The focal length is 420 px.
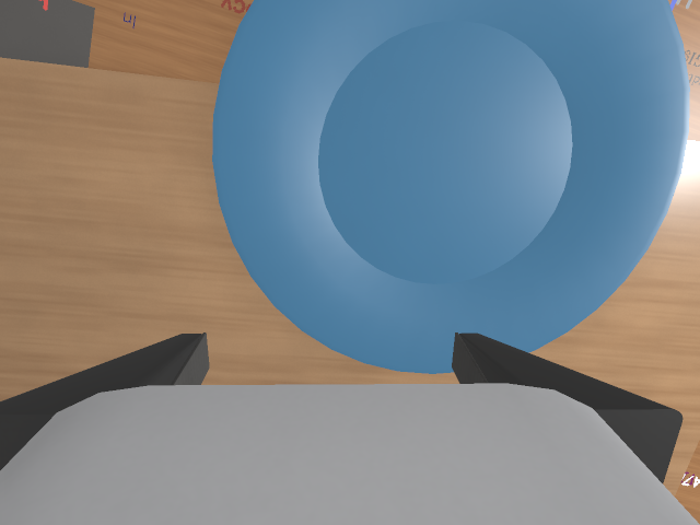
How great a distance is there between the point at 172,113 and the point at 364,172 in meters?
0.098

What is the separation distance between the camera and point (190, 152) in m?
0.209

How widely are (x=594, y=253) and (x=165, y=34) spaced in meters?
0.239

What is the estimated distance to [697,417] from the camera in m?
0.276

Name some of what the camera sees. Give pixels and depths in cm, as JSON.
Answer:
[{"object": "plate", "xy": [447, 164], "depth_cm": 21.3}]

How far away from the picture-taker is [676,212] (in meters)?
0.231

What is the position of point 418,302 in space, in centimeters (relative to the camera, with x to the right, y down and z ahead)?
(3.8, 2.2, 23.2)

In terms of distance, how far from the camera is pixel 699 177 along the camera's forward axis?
22.6cm

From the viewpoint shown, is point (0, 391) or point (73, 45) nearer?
point (73, 45)

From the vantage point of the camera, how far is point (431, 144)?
0.210 m

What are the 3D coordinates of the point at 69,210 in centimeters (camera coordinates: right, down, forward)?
(-14.4, -2.7, 21.5)

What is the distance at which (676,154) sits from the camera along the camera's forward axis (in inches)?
8.00

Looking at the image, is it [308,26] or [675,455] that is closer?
[308,26]

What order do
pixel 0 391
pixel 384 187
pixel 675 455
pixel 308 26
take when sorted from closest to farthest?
pixel 308 26 < pixel 384 187 < pixel 0 391 < pixel 675 455

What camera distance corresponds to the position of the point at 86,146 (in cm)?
20.6

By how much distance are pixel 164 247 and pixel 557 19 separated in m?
0.221

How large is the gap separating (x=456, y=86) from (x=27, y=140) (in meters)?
0.210

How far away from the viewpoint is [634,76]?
19.6cm
